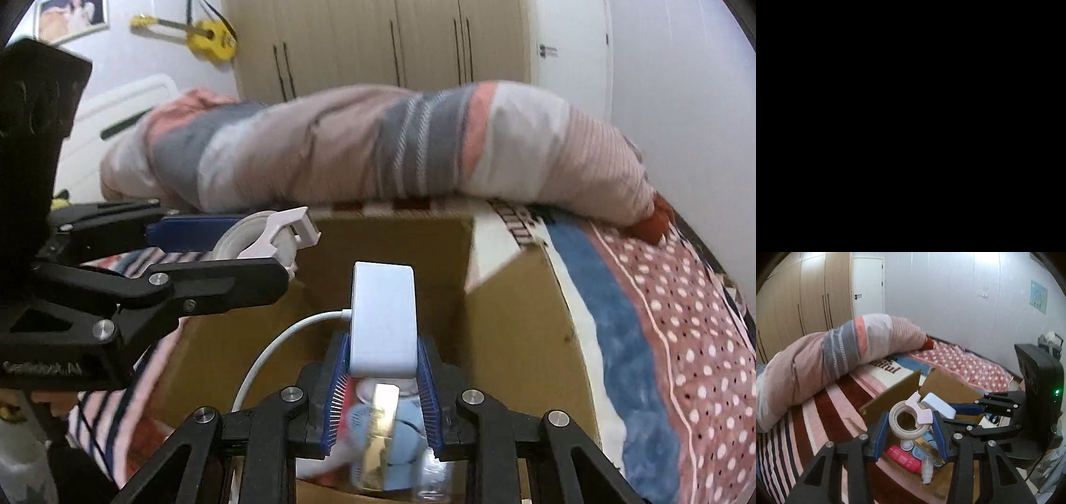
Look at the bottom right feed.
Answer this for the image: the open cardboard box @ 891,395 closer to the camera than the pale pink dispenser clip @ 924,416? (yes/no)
No.
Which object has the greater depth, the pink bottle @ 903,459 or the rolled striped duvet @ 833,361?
The rolled striped duvet.
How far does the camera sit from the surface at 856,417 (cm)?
33.2cm.
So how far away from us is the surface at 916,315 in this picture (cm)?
204.5cm.
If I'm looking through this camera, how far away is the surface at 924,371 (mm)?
517mm.
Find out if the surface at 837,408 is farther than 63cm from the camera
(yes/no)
No.
